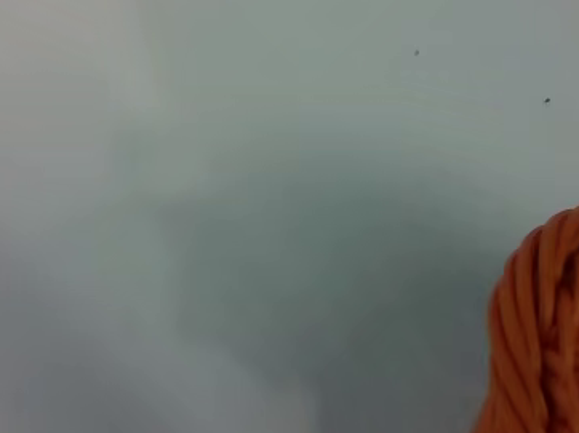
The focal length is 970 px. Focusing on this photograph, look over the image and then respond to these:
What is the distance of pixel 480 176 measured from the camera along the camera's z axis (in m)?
0.303

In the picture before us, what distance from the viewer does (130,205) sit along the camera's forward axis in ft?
0.940

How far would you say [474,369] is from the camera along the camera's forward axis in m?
0.277

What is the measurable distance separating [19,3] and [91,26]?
0.023m

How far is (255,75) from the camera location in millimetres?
309

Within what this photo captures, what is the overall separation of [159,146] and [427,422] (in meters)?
0.114

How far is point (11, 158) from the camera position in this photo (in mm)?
288

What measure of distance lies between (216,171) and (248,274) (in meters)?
0.034

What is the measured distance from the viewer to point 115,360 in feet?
0.877

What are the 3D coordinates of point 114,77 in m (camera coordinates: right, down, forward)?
(-0.054, -0.043, 0.303)

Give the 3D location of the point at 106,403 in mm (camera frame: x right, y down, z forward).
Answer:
(-50, 51, 263)

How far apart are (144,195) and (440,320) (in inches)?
3.71

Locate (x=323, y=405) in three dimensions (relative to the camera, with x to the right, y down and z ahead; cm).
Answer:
(1.0, 5.2, 26.8)

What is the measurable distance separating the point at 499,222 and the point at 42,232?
5.34 inches

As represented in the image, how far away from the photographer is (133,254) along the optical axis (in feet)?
0.919

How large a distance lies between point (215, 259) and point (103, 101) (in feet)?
0.203

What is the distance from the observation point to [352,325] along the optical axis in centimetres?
27.8

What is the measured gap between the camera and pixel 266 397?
0.875ft
